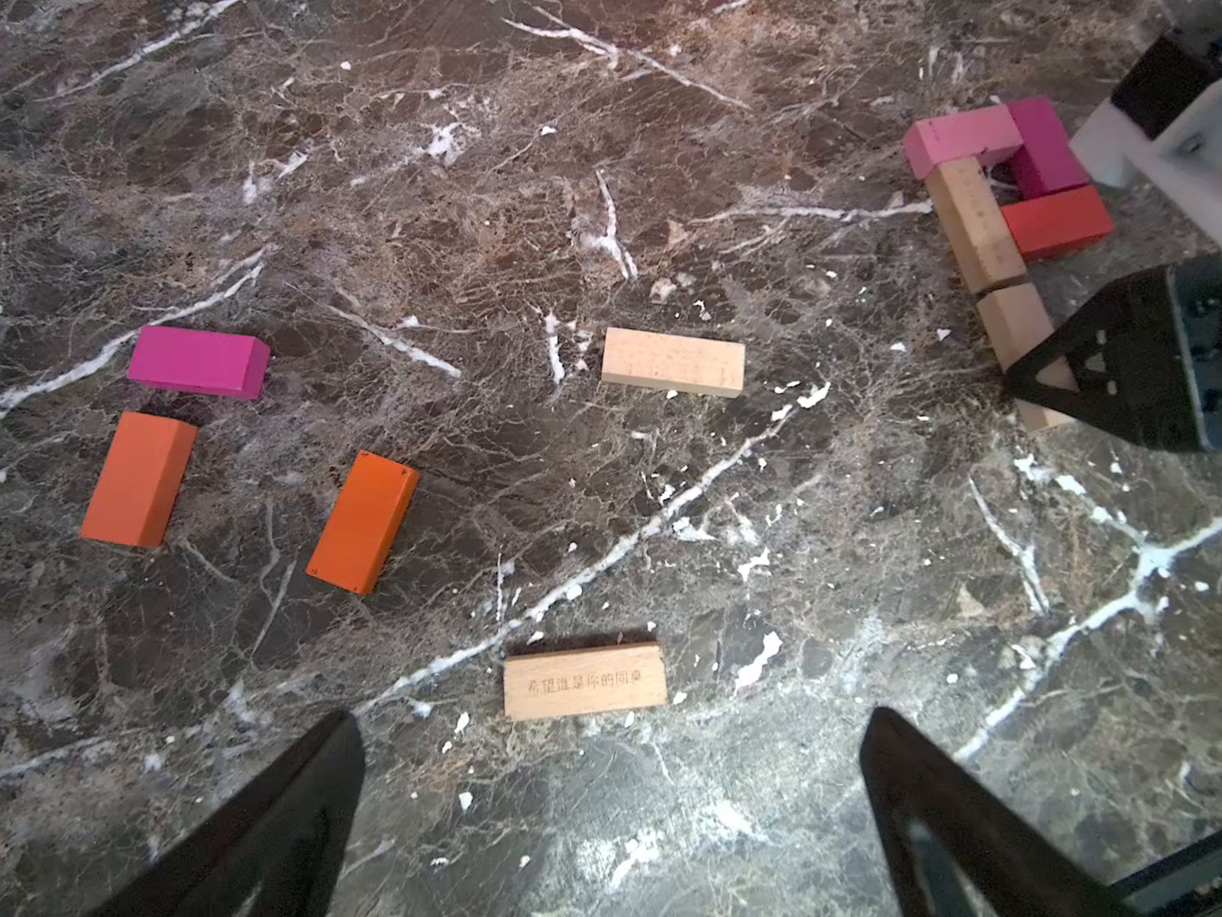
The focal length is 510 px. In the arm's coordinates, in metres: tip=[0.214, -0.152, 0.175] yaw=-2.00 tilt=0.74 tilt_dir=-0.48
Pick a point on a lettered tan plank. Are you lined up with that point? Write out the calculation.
Lettered tan plank: at (583, 680)
Spot straight below the gripper: (593, 651)
Error right in the image ≈ -0.005 m
Error up in the image ≈ -0.012 m
Image right, in the arm's axes = (cos(yaw), sin(yaw)) = (cos(-2.00), sin(-2.00)) = (-0.416, -0.909)
Image up, in the arm's axes = (-sin(yaw), cos(yaw)) = (0.909, -0.416)
Move = error right * image right + error up * image up = -0.005 * (-0.416, -0.909) + (-0.012) * (0.909, -0.416) = (-0.009, 0.010) m
New position = tip + move = (0.214, -0.152) + (-0.009, 0.010) = (0.205, -0.142) m
Length of the move = sqrt((-0.009)^2 + 0.010^2) = 0.013 m
Lined up (within 0.02 m)? 0.013 < 0.02, so yes
